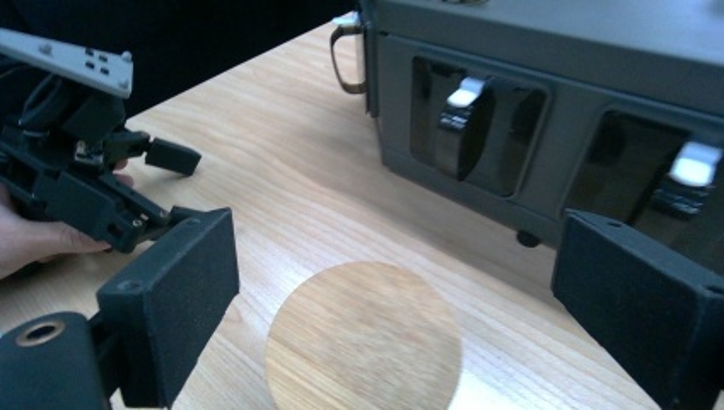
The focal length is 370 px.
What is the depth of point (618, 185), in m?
0.170
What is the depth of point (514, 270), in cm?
21.6
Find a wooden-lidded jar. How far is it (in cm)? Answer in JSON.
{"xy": [362, 335], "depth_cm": 11.3}
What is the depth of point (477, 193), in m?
0.235
